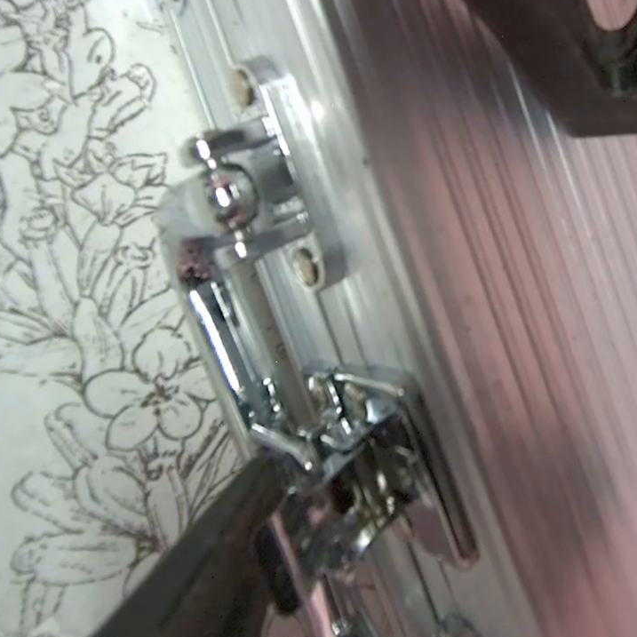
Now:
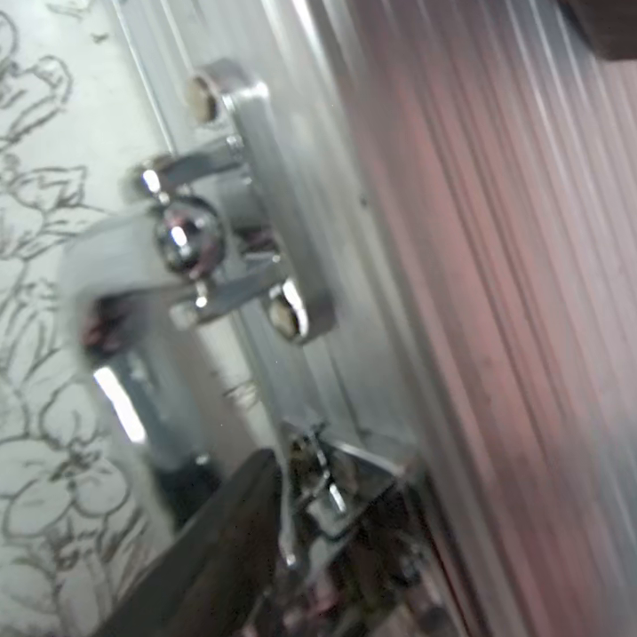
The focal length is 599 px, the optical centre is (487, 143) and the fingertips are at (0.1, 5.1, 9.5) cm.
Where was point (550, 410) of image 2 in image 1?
[523, 344]
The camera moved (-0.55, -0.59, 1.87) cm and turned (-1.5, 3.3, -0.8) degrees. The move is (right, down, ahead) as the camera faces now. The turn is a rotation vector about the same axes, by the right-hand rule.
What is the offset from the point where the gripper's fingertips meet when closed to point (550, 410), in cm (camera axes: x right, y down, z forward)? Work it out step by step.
Match in image 1: (523, 344)
Lens distortion: small
With the camera's turn undone = (523, 344) rotated by (1.5, -3.3, 0.8) degrees = (486, 327)
Parallax in y = 327 - 410 = -83 px
Pixels from centre = 327 - 143 = 184 px
Depth = (focal length · move down - pixels from centre · move ahead) / parallax = (599 · (-0.59) - 184 · 1.87) / (-83) = (-353.41 - 344.08) / (-83) = -697.49 / (-83) = 8.4 cm
Right of the camera ≈ 0.9 cm
Down from the camera ≈ 3.5 cm
From the fingertips = (right, down, depth) - fingertips = (0.9, 3.5, 8.4) - (0.1, 5.1, 9.5) = (0.8, -1.6, -1.1) cm
Would the fingertips close on that exact spot? no
